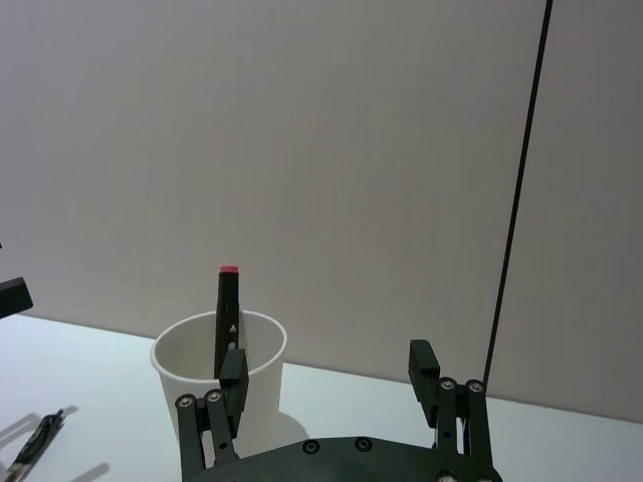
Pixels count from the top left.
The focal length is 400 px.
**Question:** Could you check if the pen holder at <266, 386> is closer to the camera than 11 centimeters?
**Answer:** No

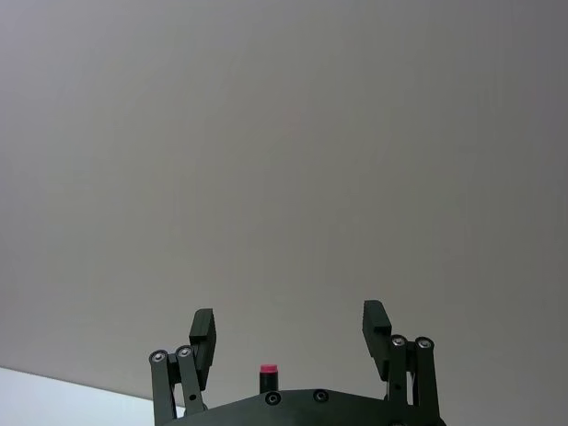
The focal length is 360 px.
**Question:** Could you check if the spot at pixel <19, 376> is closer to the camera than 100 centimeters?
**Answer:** Yes

